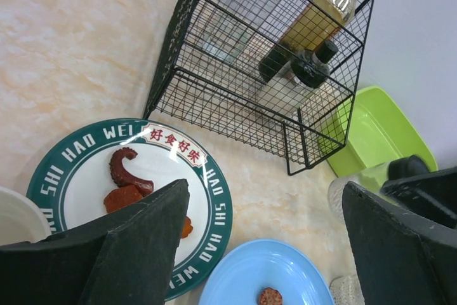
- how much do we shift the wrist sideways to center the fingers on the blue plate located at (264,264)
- 0.003 m to the right
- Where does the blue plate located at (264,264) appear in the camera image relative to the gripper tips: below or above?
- below
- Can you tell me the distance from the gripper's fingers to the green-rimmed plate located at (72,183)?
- 0.216 m
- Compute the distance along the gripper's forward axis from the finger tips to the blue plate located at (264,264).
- 0.034 m
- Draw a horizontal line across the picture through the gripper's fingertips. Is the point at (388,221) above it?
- no
